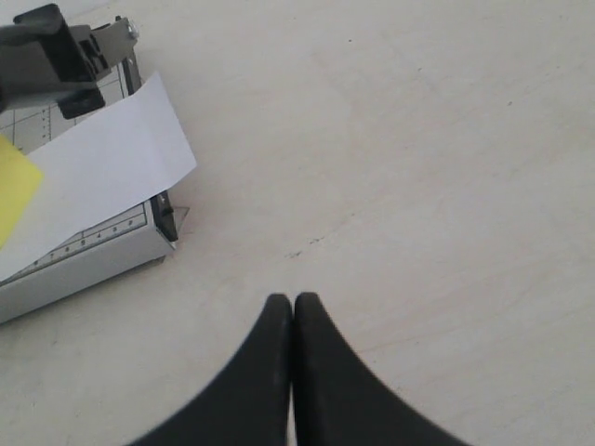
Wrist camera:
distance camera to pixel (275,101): 36.7 cm
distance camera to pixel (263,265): 28.5 cm
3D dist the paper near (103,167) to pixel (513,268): 26.1 cm
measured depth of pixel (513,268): 25.1 cm
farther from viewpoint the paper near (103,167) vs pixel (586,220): The paper near (103,167)
